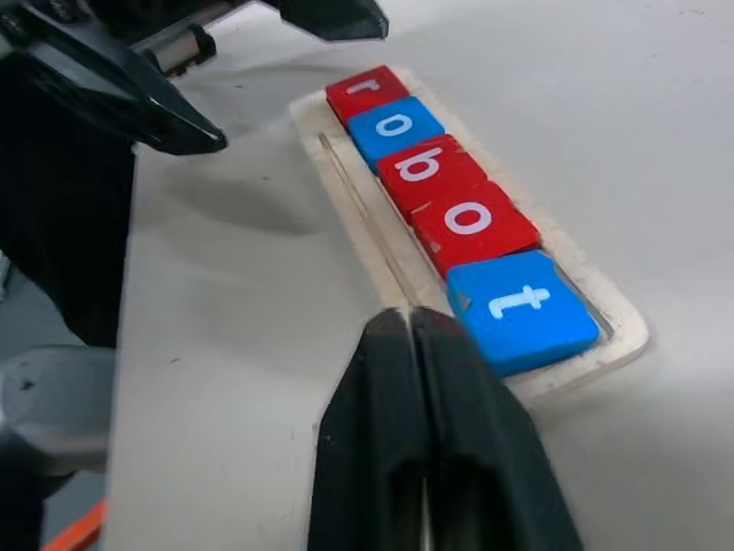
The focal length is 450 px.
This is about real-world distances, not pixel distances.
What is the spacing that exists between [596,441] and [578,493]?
1.3 centimetres

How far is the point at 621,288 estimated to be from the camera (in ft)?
0.42

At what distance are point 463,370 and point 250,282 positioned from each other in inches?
4.03

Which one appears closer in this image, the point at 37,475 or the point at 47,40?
the point at 47,40

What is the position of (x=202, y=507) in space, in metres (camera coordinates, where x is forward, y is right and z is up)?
(0.114, -0.040, -0.059)

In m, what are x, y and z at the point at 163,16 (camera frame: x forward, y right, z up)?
(0.163, -0.072, 0.095)

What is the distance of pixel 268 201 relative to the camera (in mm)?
180

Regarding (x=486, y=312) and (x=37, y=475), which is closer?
(x=486, y=312)

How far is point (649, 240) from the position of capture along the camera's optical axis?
0.444 feet

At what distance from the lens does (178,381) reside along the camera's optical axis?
138 millimetres

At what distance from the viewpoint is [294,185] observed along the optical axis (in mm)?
183

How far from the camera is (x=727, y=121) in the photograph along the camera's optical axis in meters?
0.16

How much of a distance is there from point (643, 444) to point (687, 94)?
0.14 m

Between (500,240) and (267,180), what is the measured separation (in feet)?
0.33

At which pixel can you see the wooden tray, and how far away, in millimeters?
(619, 343), 114 millimeters

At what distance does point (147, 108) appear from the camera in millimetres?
118

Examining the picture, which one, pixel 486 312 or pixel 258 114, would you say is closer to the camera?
pixel 486 312

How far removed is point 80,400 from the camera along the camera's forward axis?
0.948ft
